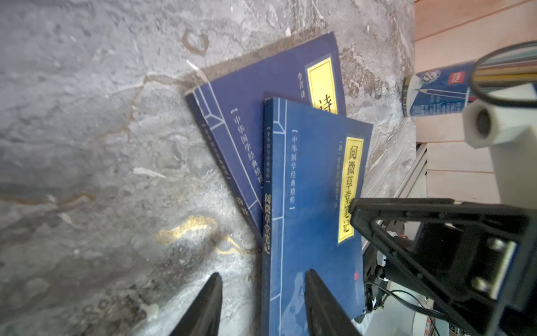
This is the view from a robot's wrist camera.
Is the straight-line separation between the navy book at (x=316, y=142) and the gripper's fingertips more than 19 cm? Nope.
Is your hand currently to the right of the yellow label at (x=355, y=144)? Nope.
Advancing 5.6 cm: do the gripper fingertips stop short of the yellow label? Yep.
